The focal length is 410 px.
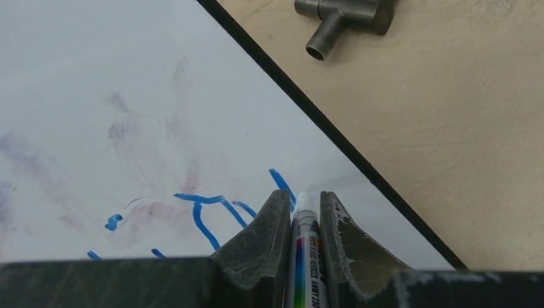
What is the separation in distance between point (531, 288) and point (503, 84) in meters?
0.279

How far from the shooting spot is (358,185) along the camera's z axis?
0.659 ft

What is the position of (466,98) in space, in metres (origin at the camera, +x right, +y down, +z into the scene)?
(0.139, -0.040, 0.279)

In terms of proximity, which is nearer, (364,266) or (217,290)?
(217,290)

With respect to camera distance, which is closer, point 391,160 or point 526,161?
point 526,161

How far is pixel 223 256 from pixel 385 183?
0.133m

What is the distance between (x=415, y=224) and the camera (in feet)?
0.693

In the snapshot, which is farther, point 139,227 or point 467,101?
point 467,101

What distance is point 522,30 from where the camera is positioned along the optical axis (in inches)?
10.59

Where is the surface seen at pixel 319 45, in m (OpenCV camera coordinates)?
(0.039, -0.087, 0.326)

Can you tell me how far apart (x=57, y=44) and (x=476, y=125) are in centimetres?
24.9

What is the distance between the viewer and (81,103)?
17.9 cm

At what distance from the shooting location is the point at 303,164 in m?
0.195

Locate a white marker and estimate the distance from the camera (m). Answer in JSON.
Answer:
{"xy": [302, 277], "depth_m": 0.096}

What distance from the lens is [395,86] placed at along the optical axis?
0.312m

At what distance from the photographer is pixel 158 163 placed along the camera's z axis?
0.190 metres

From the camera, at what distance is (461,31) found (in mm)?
294

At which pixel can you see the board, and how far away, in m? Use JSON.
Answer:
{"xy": [74, 87], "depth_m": 0.176}

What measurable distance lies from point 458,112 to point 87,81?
0.233m
